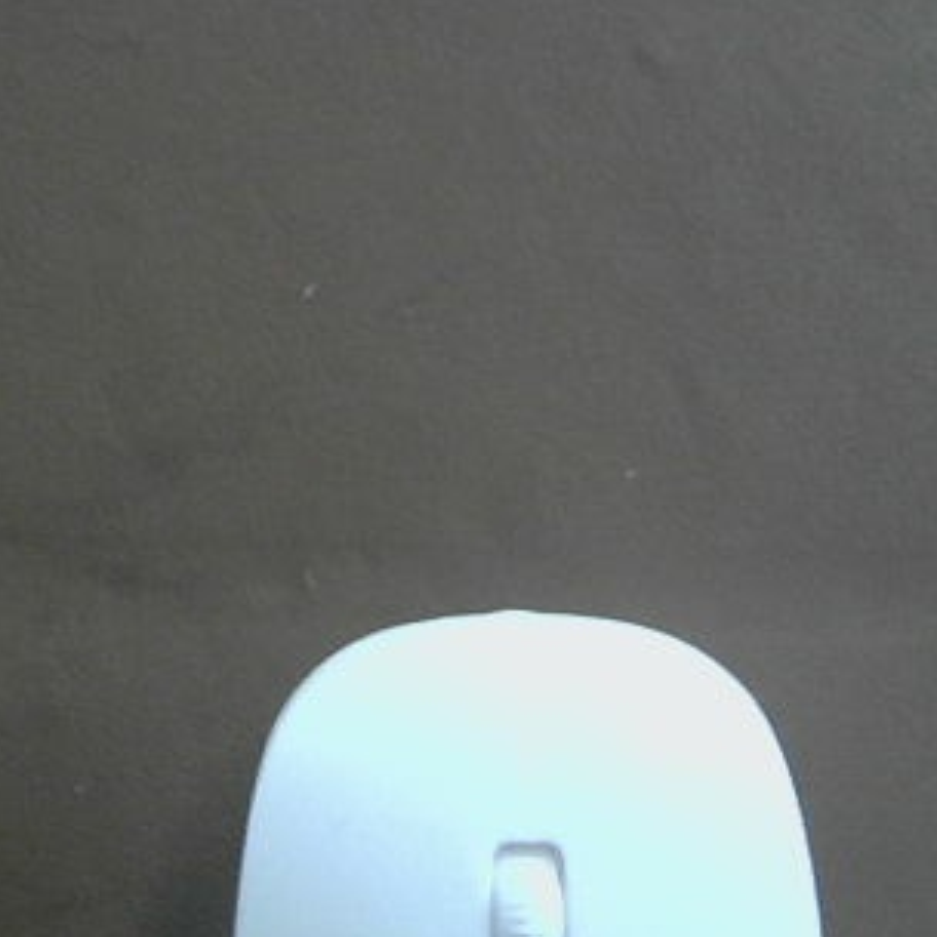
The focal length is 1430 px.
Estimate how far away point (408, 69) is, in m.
0.168
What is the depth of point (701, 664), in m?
0.149
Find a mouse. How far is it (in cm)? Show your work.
Pixel: (525, 818)
Opposite edges: (248, 829), (802, 829)
Apparent span = 802 - 248 = 554 px
Physical span ≈ 5.6 cm
Depth = focal length · physical span / apparent span = 1430 · 5.6 / 554 = 14.5 cm
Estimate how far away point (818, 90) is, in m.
0.169
